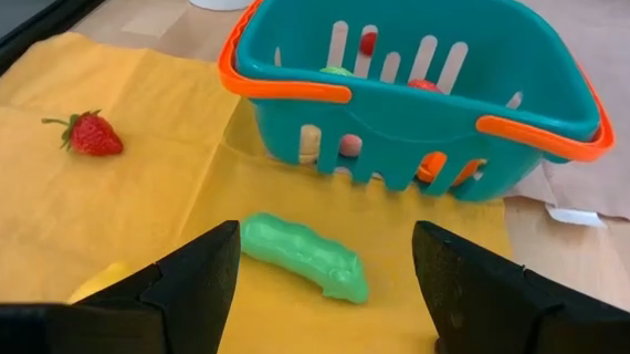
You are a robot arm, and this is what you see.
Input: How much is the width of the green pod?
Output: 2.6 cm
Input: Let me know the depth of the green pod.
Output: 20.6 cm
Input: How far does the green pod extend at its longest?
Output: 8.2 cm
